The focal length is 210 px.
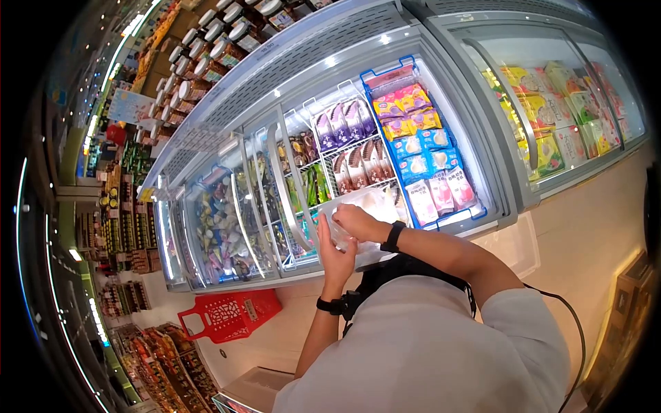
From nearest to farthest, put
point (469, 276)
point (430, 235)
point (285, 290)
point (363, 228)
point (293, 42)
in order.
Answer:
1. point (469, 276)
2. point (430, 235)
3. point (363, 228)
4. point (293, 42)
5. point (285, 290)

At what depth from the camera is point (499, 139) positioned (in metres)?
0.491

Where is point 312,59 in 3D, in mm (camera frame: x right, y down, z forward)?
(-111, -644, 695)

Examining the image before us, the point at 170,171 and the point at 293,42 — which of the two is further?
the point at 170,171

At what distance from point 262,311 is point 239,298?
0.236 meters

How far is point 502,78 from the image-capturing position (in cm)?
40.6

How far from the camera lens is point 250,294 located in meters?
1.639

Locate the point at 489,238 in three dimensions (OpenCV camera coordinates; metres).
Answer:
(0.953, 0.142, 1.110)

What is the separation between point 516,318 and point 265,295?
1.894 m

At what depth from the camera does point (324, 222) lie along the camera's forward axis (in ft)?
1.578

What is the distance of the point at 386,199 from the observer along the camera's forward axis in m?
0.818

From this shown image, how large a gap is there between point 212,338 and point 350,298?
5.942ft

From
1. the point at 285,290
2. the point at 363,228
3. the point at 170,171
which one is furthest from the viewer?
the point at 285,290

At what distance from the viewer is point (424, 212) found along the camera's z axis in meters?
0.771

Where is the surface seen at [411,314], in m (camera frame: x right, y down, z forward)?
(0.110, 0.150, 0.290)

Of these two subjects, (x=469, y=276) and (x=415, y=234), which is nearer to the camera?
(x=469, y=276)

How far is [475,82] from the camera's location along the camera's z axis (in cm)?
48.5

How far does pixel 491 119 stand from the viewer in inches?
19.27

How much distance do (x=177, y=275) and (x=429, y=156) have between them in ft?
7.702

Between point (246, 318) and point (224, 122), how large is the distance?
142.6 centimetres

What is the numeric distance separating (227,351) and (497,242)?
3.627m

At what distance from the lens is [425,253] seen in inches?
15.95

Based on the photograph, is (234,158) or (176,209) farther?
(176,209)
